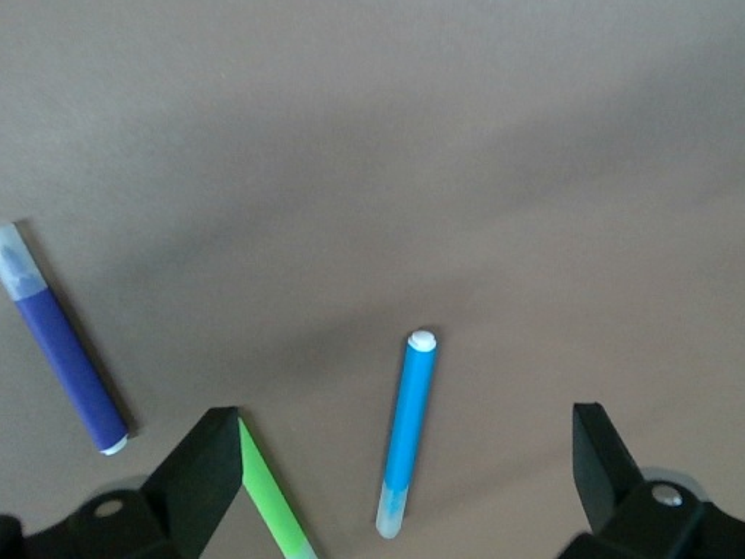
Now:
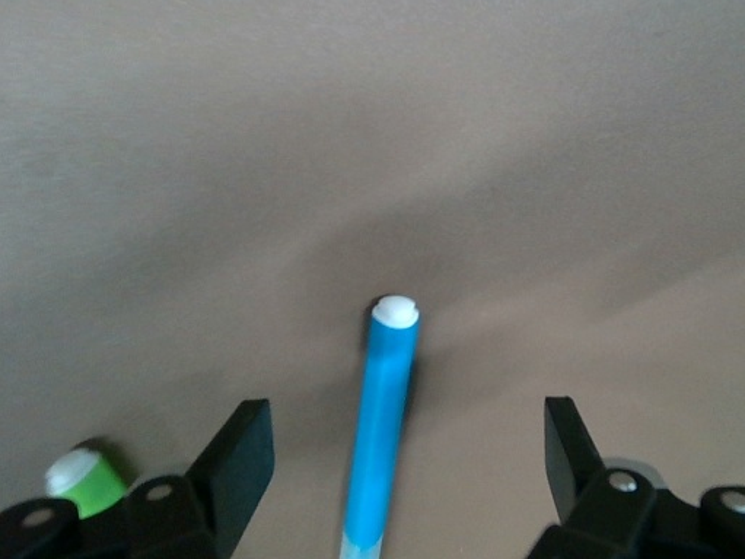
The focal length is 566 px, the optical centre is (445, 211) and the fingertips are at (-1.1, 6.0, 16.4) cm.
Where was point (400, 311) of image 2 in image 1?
[425, 341]
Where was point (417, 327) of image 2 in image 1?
[436, 348]
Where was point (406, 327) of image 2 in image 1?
[429, 350]
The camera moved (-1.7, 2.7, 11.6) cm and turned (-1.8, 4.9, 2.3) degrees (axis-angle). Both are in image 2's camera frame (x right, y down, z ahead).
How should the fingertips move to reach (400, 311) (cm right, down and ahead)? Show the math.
Match in image 1: (425, 341)
Lens distortion: small, but the point shifts too little to triangulate reliably
Depth by eye ≈ 17.9 cm
Right of the camera = (x - centre x) * depth / focal length = (400 - 445) * 17.9 / 566 = -1.4 cm
Down from the camera = (y - centre y) * depth / focal length = (311 - 211) * 17.9 / 566 = 3.2 cm
From the fingertips = (right, down, depth) - fingertips = (-1.4, 3.2, 17.9) - (-1.1, 6.0, 16.4) = (-0.3, -2.8, 1.5) cm
Between the fingers? no
